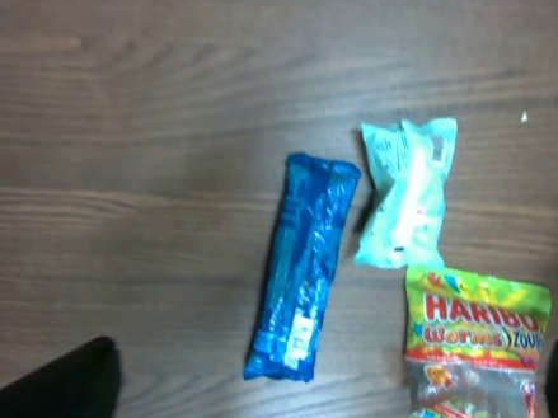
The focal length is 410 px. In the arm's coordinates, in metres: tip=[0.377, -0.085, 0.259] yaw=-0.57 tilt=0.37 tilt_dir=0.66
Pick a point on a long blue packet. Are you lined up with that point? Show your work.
Long blue packet: pixel (320, 181)
Where the gripper would land: (287, 225)
Error right in the picture ≈ 0.027 m
Error up in the picture ≈ 0.036 m
Picture right, in the arm's axes = (cos(yaw), sin(yaw)) = (cos(-0.57), sin(-0.57)) = (0.842, -0.540)
Picture up, in the arm's axes = (-sin(yaw), cos(yaw)) = (0.540, 0.842)
Move = error right × picture right + error up × picture up = 0.027 × (0.842, -0.540) + 0.036 × (0.540, 0.842) = (0.042, 0.016) m
New position = tip + move = (0.377, -0.085) + (0.042, 0.016) = (0.419, -0.069) m
Length of the move = √(0.042² + 0.016²) = 0.045 m
Lined up (within 0.02 m)? 0.045 ≥ 0.02, so no
